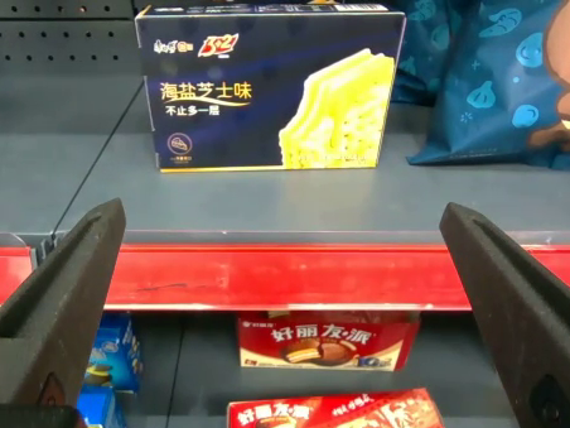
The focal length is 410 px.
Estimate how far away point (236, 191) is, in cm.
28.8
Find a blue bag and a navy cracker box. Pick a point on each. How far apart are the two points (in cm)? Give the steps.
Blue bag: at (537, 76), depth ~ 26.1 cm
Navy cracker box: at (269, 87), depth ~ 26.9 cm
Offset across the image ~ 17.2 cm
Depth offset = 26.9 - 26.1 = 0.8 cm
Straight-line distance = sqrt(offset across the image**2 + depth offset**2) = sqrt(17.2**2 + 0.8**2) = 17.2 cm
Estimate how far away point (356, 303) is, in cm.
25.2
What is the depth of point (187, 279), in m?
0.248
